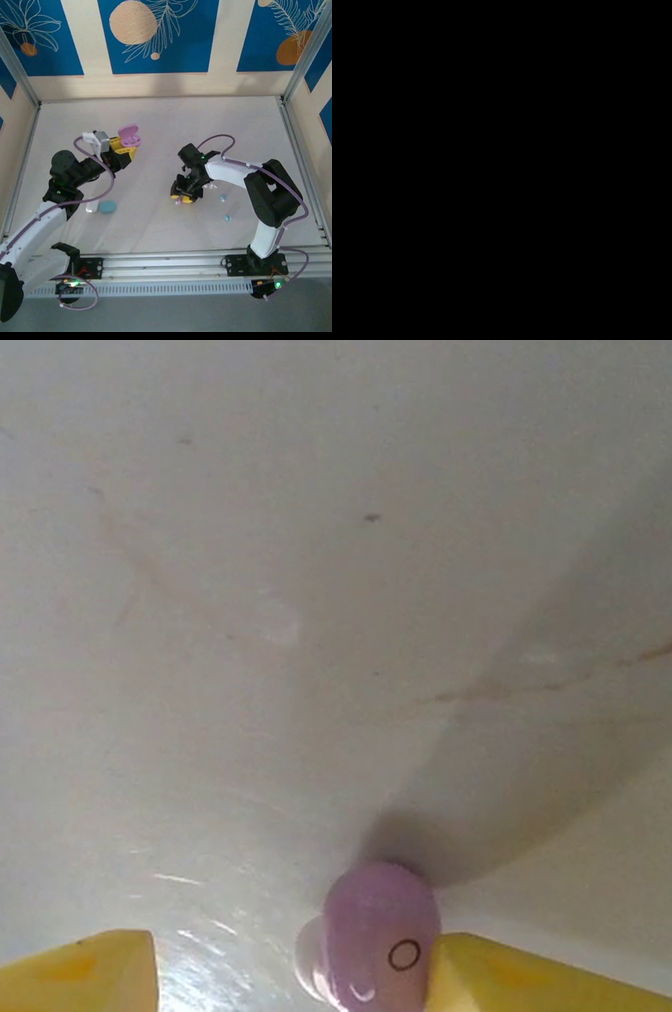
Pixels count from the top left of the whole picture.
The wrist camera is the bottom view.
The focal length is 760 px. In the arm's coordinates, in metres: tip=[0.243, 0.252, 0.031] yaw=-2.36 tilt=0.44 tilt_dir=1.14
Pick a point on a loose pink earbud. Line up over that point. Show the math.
Loose pink earbud: pixel (381, 946)
Spot straight below the gripper: (317, 921)
Offset right in the picture ~ 0.009 m
Offset up in the picture ~ 0.001 m
Picture right, in the arm's axes = (cos(yaw), sin(yaw)) = (cos(-2.36), sin(-2.36)) = (-0.710, -0.704)
Picture up, in the arm's axes = (-sin(yaw), cos(yaw)) = (0.704, -0.710)
Move = offset right * picture right + offset up * picture up = 0.009 * (-0.710, -0.704) + 0.001 * (0.704, -0.710) = (-0.006, -0.007) m
Target = tip + move = (0.243, 0.252) + (-0.006, -0.007) = (0.237, 0.245) m
Length of the move = sqrt((-0.006)**2 + (-0.007)**2) = 0.009 m
Lined up already (within 0.02 m)? 0.009 < 0.02, so yes
